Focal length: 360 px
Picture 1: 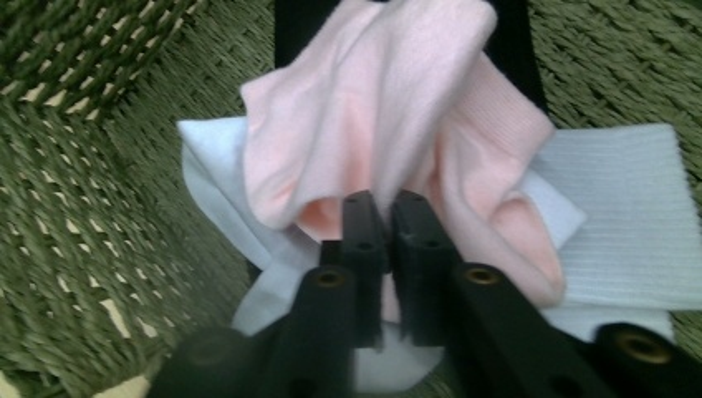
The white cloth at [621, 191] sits 136 mm from the camera.
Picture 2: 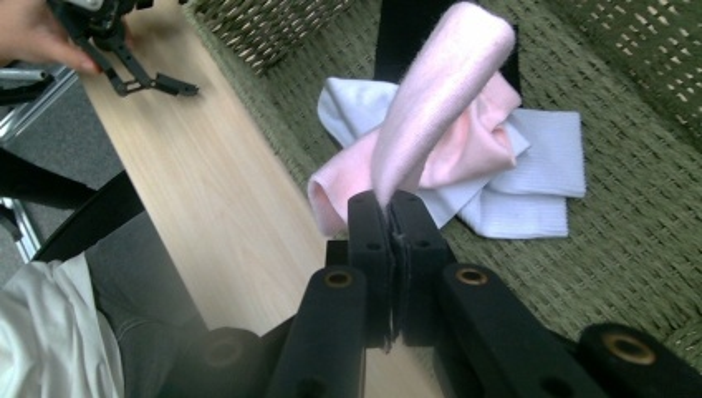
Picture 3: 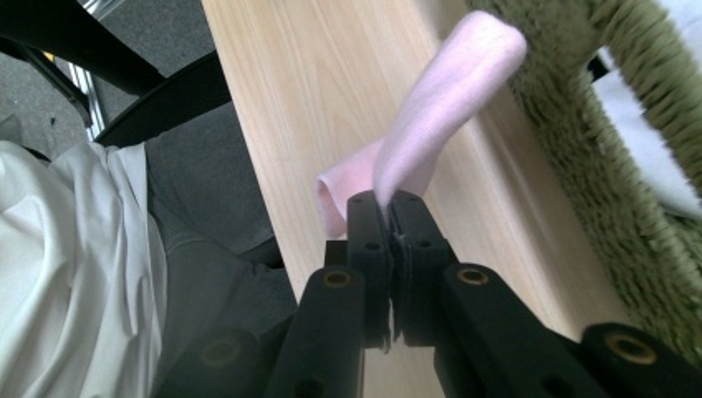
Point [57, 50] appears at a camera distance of 424 mm.
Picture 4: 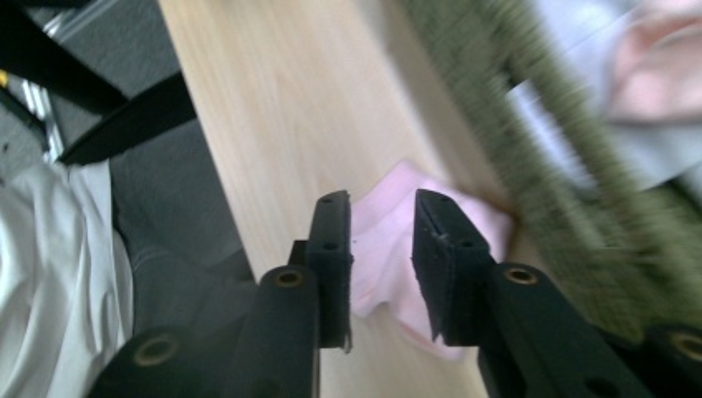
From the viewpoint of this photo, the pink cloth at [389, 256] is 229 mm away.
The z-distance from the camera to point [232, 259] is 394 mm.
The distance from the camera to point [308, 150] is 251 mm.
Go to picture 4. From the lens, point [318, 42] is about 258 mm away.
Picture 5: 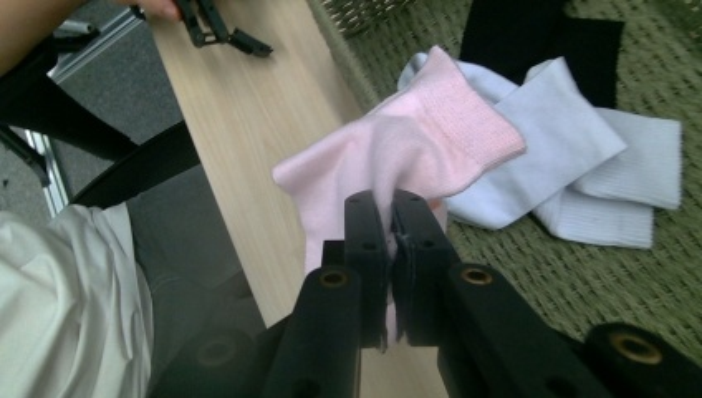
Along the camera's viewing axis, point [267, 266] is 337 mm out.
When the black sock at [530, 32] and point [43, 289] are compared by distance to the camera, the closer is the black sock at [530, 32].
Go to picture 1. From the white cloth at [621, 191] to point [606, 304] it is 43 mm.
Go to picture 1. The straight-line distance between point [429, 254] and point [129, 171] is 192 mm.
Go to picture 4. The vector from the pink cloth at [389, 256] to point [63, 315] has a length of 269 mm.
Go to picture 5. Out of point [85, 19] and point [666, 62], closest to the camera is point [666, 62].
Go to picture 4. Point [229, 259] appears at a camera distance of 392 mm.
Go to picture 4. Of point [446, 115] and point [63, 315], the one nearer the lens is point [446, 115].
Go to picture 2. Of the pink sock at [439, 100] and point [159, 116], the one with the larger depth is point [159, 116].
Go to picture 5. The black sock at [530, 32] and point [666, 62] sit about 105 mm from each other.
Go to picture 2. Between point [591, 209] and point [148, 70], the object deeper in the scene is point [148, 70].
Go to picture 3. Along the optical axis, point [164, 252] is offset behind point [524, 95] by 167 mm.
